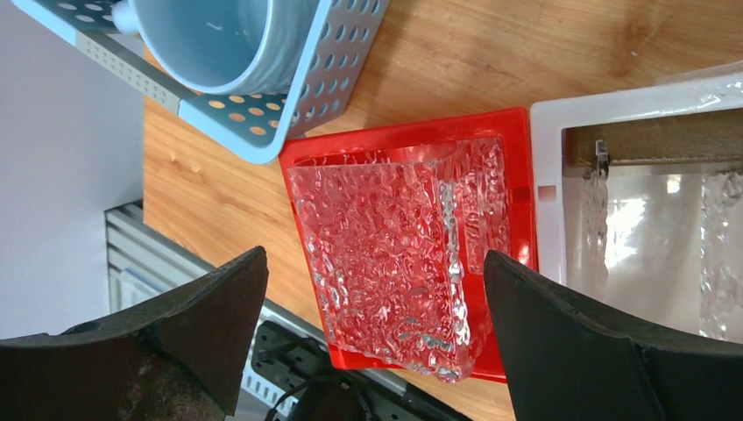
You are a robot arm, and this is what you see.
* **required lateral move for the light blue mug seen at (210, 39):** left
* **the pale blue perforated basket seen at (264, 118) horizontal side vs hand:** left
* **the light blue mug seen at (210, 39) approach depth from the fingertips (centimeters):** 13.7
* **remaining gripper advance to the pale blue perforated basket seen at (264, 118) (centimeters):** 9.6
